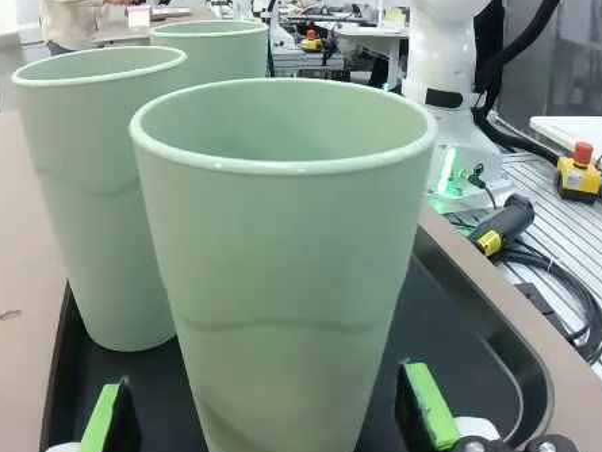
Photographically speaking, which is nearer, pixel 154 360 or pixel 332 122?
pixel 332 122

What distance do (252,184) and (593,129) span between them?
43.87 inches

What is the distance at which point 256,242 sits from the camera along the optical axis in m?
0.111

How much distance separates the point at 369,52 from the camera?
2462 mm

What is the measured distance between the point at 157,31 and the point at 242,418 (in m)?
0.290

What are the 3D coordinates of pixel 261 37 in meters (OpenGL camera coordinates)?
(-0.026, 0.130, -0.321)

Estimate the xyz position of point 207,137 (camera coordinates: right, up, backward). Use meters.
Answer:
(-0.031, 0.030, -0.162)

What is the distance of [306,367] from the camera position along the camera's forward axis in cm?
13.6

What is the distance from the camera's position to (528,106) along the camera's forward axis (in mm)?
3324

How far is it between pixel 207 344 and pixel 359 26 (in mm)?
2182

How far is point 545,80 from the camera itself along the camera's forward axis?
10.138 feet

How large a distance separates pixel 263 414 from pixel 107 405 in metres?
0.052

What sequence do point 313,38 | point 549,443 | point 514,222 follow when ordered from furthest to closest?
point 313,38 > point 514,222 > point 549,443

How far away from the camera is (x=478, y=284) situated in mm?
338

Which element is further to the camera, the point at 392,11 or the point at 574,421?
the point at 392,11

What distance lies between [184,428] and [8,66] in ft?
12.844

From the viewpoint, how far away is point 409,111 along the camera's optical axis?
0.146 meters

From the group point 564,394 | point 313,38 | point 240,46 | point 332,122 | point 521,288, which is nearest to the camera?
point 332,122

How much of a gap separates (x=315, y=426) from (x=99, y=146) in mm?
139

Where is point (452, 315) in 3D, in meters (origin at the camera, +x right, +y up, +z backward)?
(0.099, -0.058, -0.306)

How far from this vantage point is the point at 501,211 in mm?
654

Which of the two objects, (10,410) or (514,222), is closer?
(10,410)

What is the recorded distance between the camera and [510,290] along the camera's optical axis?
33.0 cm
